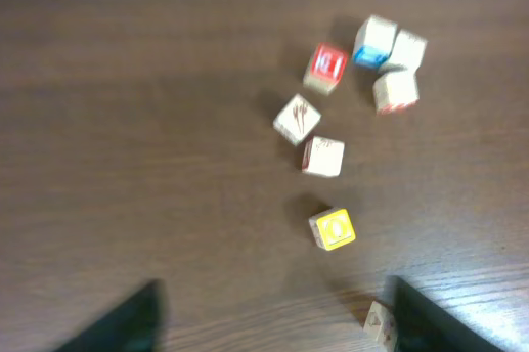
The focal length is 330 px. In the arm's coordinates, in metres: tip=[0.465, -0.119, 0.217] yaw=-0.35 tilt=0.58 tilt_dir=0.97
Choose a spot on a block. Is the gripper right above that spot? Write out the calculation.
Block: pixel (296, 121)
Spot straight below the gripper: (239, 236)
Offset right in the picture ≈ 0.047 m
Offset up in the picture ≈ 0.107 m
Picture right, in the arm's axes = (cos(yaw), sin(yaw)) = (cos(-0.35), sin(-0.35)) = (0.939, -0.343)
Picture up, in the arm's axes = (-sin(yaw), cos(yaw)) = (0.343, 0.939)
Move = offset right * picture right + offset up * picture up = 0.047 * (0.939, -0.343) + 0.107 * (0.343, 0.939) = (0.081, 0.084) m
Target = tip + move = (0.465, -0.119) + (0.081, 0.084) = (0.546, -0.035) m
Distance to move = sqrt(0.081^2 + 0.084^2) = 0.117 m
Lined up (within 0.02 m)? 0.117 >= 0.02, so no
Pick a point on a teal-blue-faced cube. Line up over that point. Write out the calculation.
Teal-blue-faced cube: pixel (376, 35)
Spot straight below the gripper: (239, 236)
Offset right in the picture ≈ 0.127 m
Offset up in the picture ≈ 0.197 m
Picture right, in the arm's axes = (cos(yaw), sin(yaw)) = (cos(-0.35), sin(-0.35)) = (0.939, -0.343)
Picture up, in the arm's axes = (-sin(yaw), cos(yaw)) = (0.343, 0.939)
Move = offset right * picture right + offset up * picture up = 0.127 * (0.939, -0.343) + 0.197 * (0.343, 0.939) = (0.187, 0.141) m
Target = tip + move = (0.465, -0.119) + (0.187, 0.141) = (0.652, 0.022) m
Distance to move = sqrt(0.187^2 + 0.141^2) = 0.234 m
Lined up to begin with (within 0.02 m)? 0.234 >= 0.02, so no
